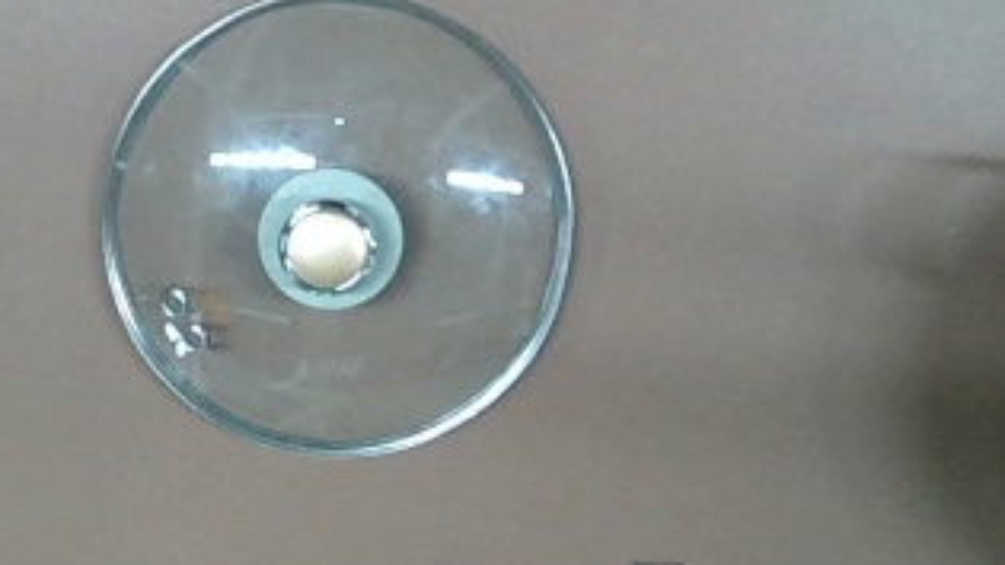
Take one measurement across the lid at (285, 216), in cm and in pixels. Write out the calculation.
Real span ≈ 24.0 cm
Edges: (106, 196), (569, 248)
Span in the image = √((569 - 106)² + (248 - 196)²) = 466 px
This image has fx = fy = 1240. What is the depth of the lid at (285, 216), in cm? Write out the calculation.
Distance from the camera = focal length · real span / span in the image = 1240 · 24.0 / 466 = 63.9 cm
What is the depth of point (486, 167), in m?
0.63
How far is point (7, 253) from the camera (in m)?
0.65
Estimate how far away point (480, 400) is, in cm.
64.2
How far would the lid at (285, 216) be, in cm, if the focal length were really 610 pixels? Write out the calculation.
Distance from the camera = focal length · real span / span in the image = 610 · 24.0 / 466 = 31.4 cm
